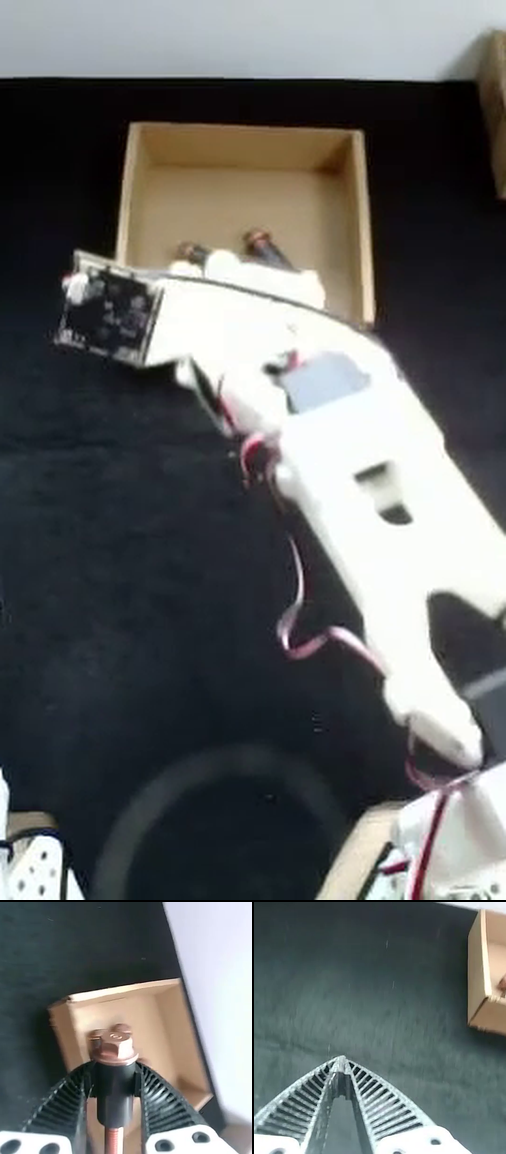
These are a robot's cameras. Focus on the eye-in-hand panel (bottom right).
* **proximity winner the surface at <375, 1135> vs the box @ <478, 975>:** surface at <375, 1135>
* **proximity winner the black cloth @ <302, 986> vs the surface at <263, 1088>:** surface at <263, 1088>
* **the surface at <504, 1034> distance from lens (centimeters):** 24
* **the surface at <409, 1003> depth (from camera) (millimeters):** 249
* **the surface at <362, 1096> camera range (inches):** 4
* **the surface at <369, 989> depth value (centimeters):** 25
